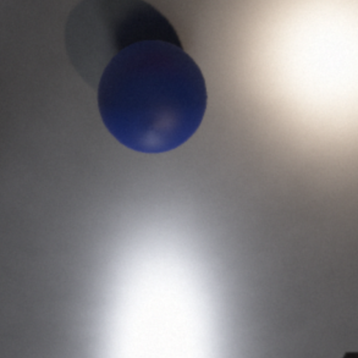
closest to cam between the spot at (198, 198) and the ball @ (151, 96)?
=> Looks like the ball @ (151, 96).
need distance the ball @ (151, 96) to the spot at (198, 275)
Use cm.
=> My estimate is 20.0 cm.
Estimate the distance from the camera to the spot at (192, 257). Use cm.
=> Maybe 32.9 cm.
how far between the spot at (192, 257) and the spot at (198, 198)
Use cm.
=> Close to 6.2 cm.
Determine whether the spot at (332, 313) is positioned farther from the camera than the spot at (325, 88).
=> yep
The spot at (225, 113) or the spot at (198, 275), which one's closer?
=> It looks like the spot at (225, 113) is nearer.
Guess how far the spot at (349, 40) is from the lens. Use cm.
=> Maybe 22.5 cm.
